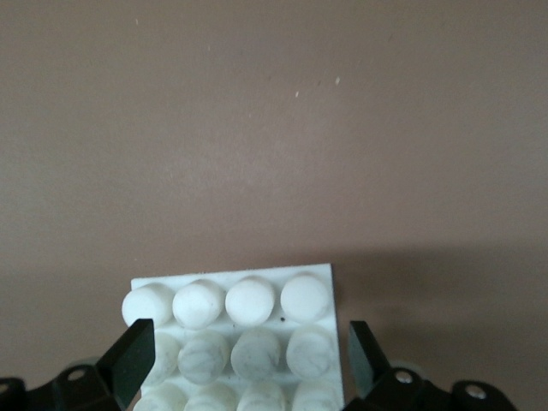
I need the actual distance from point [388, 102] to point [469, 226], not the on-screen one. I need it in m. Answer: 0.087 m
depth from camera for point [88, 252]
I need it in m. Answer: 0.221 m
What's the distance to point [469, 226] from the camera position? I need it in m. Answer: 0.190 m
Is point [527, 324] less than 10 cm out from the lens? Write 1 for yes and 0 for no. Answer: 0
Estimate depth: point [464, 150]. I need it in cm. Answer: 19.1 cm
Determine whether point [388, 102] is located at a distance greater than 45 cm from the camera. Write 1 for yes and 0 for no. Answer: 0
